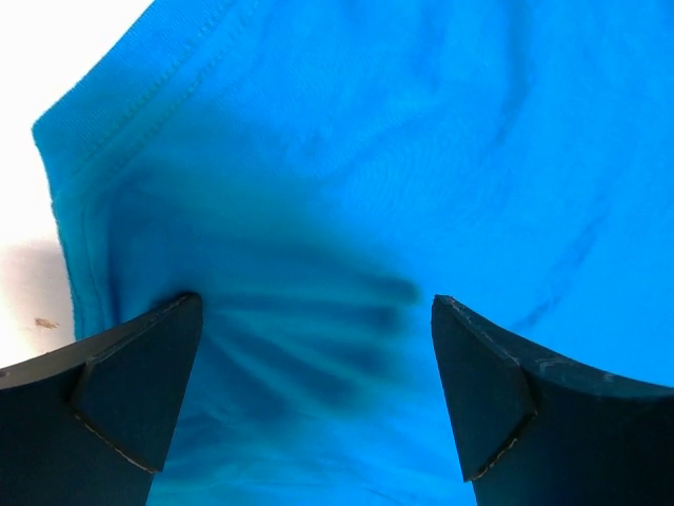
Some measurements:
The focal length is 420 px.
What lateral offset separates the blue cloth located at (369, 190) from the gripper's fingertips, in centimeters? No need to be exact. 2 right
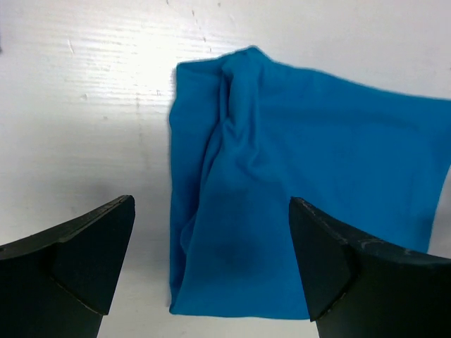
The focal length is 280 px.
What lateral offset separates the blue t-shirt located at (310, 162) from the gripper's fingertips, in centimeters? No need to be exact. 8 right
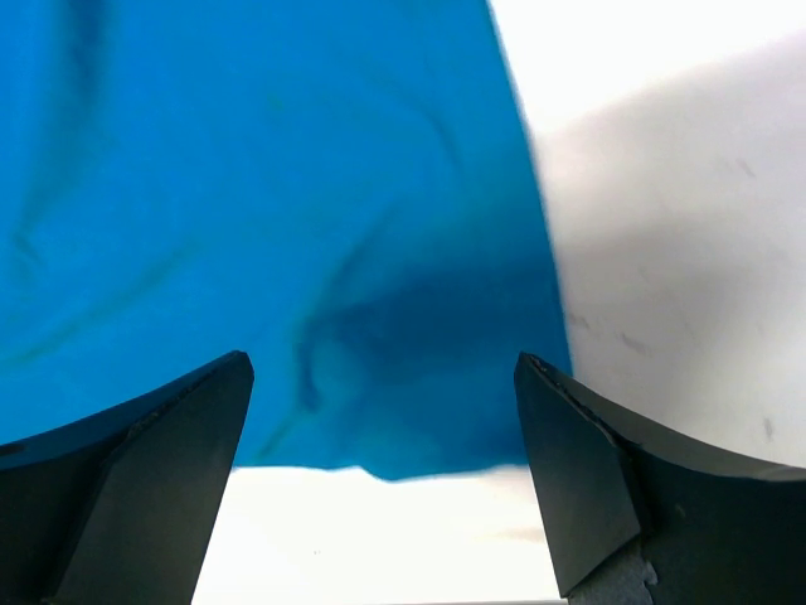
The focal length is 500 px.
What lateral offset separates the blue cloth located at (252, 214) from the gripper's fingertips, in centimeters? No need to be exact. 5 left
